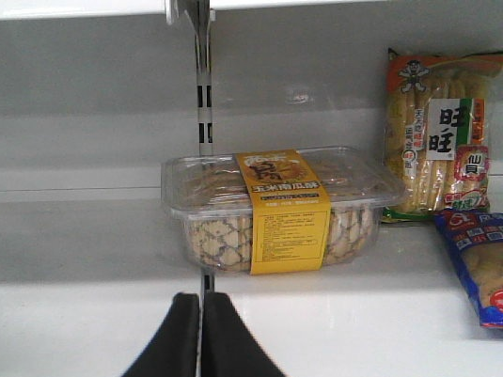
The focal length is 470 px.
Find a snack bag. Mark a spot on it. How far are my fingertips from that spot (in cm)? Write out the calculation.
Where the fingertips would meet: at (204, 327), depth ≈ 12.0 cm
Snack bag: at (439, 94), depth ≈ 54.4 cm
Forward = object depth − fingertip depth = 54.4 − 12.0 = 42.4 cm
Right of the fingertips ≈ 27.0 cm
Down from the fingertips ≈ -16.5 cm
Straight-line distance = √(forward² + right² + down²) = √(42.4² + 27.0² + (-16.5)²) = 52.9 cm
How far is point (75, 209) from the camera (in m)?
0.655
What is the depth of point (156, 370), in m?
0.080
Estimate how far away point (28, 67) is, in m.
0.596
